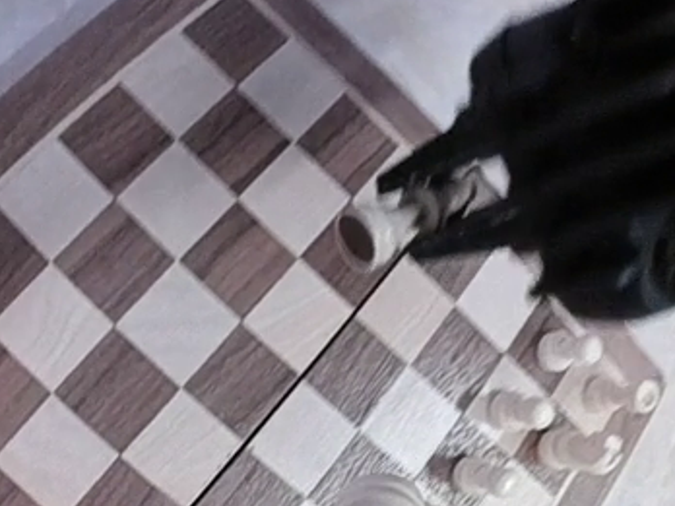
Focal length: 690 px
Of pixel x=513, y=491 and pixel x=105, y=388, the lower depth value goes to pixel x=105, y=388.
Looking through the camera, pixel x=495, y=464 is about 240 mm away.
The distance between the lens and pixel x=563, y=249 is 66 mm.
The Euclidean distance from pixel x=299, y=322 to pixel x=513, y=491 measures 111 mm.
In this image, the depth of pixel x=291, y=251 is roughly 242 mm.
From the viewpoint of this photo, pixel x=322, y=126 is 254 mm away.
